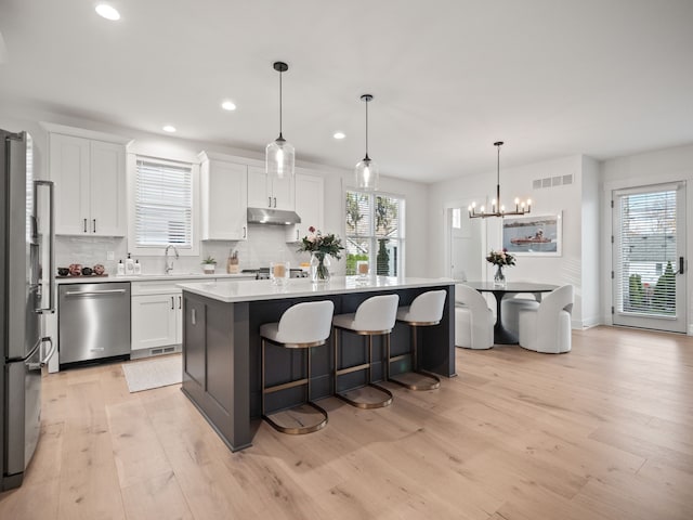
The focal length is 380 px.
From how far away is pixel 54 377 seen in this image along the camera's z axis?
375 cm

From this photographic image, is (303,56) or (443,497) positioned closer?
(443,497)

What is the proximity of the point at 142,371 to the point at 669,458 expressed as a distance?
440 centimetres

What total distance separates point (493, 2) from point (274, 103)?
2.34 metres

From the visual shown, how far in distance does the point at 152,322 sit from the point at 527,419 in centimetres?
403

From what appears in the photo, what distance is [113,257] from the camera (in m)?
4.70

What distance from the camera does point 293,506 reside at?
181 centimetres

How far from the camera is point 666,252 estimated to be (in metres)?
5.82

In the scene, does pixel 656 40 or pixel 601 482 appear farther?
pixel 656 40

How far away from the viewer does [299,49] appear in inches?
118

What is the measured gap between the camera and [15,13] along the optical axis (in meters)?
2.57

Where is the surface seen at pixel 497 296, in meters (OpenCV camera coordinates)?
(2.04, 0.49, 5.08)

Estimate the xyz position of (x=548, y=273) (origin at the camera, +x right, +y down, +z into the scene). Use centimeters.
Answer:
(345, 23, 643)

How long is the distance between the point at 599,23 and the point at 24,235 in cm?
389

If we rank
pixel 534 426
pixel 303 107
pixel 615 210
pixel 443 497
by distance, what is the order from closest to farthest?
pixel 443 497 < pixel 534 426 < pixel 303 107 < pixel 615 210

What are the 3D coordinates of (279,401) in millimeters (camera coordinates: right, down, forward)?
(-518, 1099, 2928)

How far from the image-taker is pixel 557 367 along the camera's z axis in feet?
13.3

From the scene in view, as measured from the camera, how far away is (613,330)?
601cm

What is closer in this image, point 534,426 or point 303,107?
point 534,426

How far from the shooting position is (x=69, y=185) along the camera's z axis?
166 inches

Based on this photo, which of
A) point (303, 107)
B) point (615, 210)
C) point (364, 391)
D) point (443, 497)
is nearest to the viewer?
point (443, 497)

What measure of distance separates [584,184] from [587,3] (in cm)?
427

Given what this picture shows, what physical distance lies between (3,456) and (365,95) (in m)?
3.83
